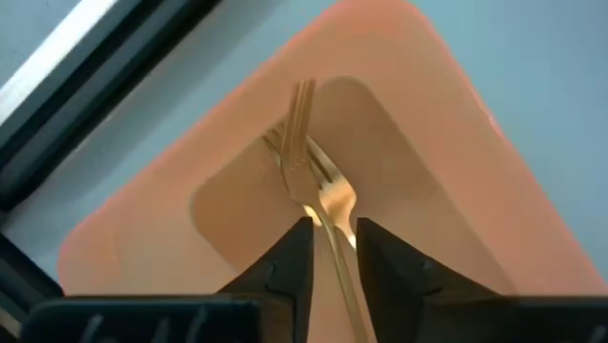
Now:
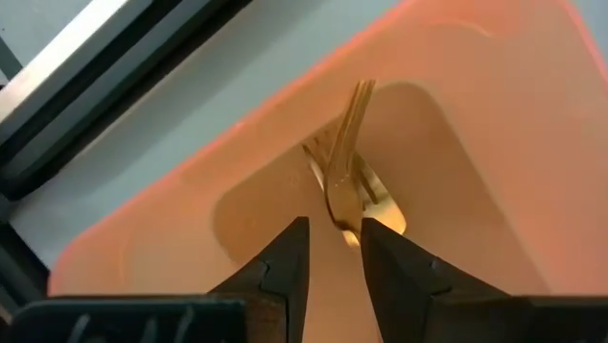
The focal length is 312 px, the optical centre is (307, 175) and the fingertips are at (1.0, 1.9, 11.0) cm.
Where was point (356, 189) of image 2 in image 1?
[312, 172]
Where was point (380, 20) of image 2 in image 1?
[316, 23]
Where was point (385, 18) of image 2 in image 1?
[320, 21]
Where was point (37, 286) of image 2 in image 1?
[38, 289]
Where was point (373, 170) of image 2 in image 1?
[323, 152]
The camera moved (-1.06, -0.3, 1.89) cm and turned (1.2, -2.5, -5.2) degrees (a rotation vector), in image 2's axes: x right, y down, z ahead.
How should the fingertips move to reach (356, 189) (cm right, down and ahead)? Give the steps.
Same point in image 1: (312, 172)
Lens distortion: small
Without the rotation = (312, 172) rotated by (-1.2, 2.5, 5.2) degrees = (326, 180)
Disparity in x = 326 - 356 = -30 px
Pixels from centre = 326 - 307 = 19 px
Depth = (focal length · move right - pixels from centre · move ahead) / disparity = (312 · (-1.06) - 19 · 1.89) / (-30) = (-330.72 - 35.91) / (-30) = -366.63 / (-30) = 12.2 cm
Right of the camera = (x - centre x) · depth / focal length = (356 - 307) · 12.2 / 312 = 1.9 cm
Down from the camera = (y - centre y) · depth / focal length = (189 - 175) · 12.2 / 312 = 0.5 cm
Offset = (right, down, depth) - fingertips = (1.9, 0.5, 12.2) - (1.0, 1.9, 11.0) = (0.9, -1.4, 1.2) cm
Is that point where the fingertips would close? no
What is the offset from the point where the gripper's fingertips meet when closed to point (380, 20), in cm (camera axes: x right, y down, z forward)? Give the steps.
Same point in image 1: (316, 23)
Lens distortion: small
Without the rotation = (316, 23) rotated by (-1.2, 2.5, 5.2) degrees = (343, 33)
Disparity in x = 343 - 380 = -37 px
Pixels from centre = 343 - 307 = 36 px
Depth = (focal length · move right - pixels from centre · move ahead) / disparity = (312 · (-1.06) - 36 · 1.89) / (-37) = (-330.72 - 68.04) / (-37) = -398.76 / (-37) = 10.8 cm
Right of the camera = (x - centre x) · depth / focal length = (380 - 307) · 10.8 / 312 = 2.5 cm
Down from the camera = (y - centre y) · depth / focal length = (20 - 175) · 10.8 / 312 = -5.4 cm
Offset = (right, down, depth) - fingertips = (2.5, -5.4, 10.8) - (1.0, 1.9, 11.0) = (1.5, -7.3, -0.2) cm
Is that point where the fingertips would close? no
